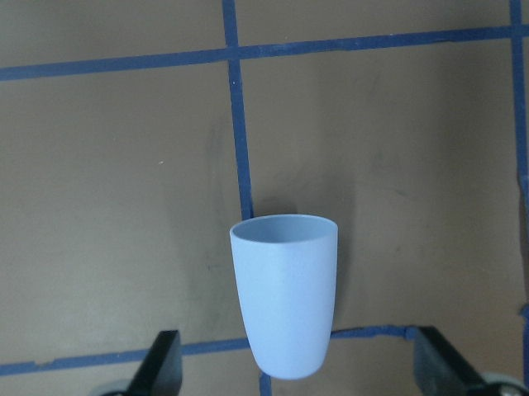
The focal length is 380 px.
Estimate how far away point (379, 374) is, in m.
0.334
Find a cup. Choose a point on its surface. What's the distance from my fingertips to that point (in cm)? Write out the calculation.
Where the fingertips would meet: pixel (294, 337), depth ≈ 16.0 cm
Cup: pixel (283, 253), depth ≈ 24.3 cm
Forward = object depth − fingertip depth = 24.3 − 16.0 = 8.3 cm
Right of the fingertips ≈ -0.1 cm
Down from the fingertips ≈ -2.3 cm
Distance = √(forward² + right² + down²) = √(8.3² + (-0.1)² + (-2.3)²) = 8.6 cm
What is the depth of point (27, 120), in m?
0.298
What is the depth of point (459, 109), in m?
0.315
